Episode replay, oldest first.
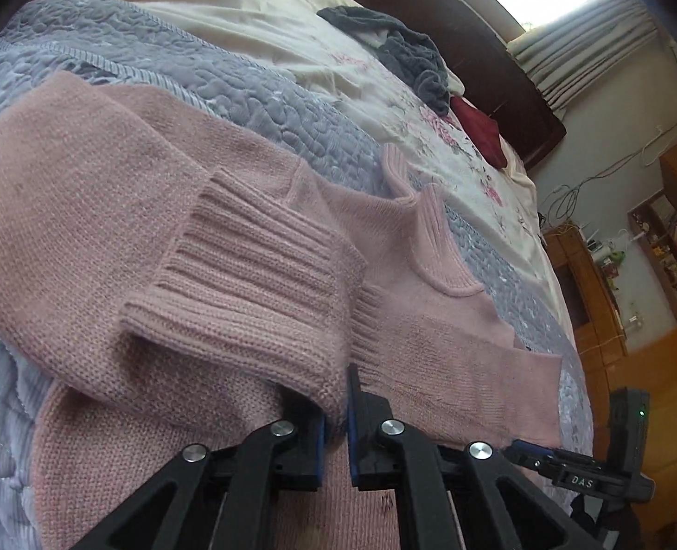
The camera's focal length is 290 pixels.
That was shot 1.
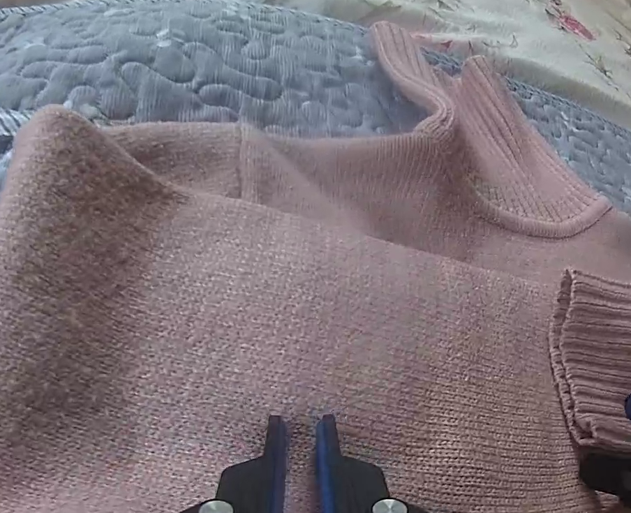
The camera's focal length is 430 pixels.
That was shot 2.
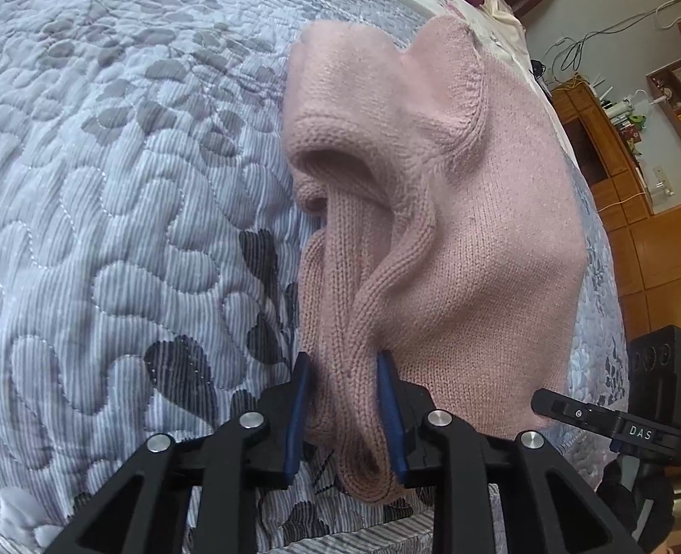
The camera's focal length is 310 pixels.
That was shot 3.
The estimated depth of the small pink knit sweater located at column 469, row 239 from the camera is 5.4in.
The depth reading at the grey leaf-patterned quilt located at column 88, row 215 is 3.1in.
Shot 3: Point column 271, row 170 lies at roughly 5.7in from the camera.
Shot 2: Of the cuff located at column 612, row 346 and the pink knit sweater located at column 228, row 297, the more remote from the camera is the cuff.
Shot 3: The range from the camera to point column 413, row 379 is 4.9in.
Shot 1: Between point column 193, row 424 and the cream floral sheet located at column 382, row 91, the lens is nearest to point column 193, row 424.
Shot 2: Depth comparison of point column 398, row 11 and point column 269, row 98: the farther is point column 398, row 11.
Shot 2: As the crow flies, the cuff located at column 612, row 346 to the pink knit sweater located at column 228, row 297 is 7.0in.
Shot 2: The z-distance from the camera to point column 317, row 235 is 6.6in.
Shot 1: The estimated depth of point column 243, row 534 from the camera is 1.4in.
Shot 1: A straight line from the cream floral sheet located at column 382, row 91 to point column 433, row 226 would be 15.0in long.
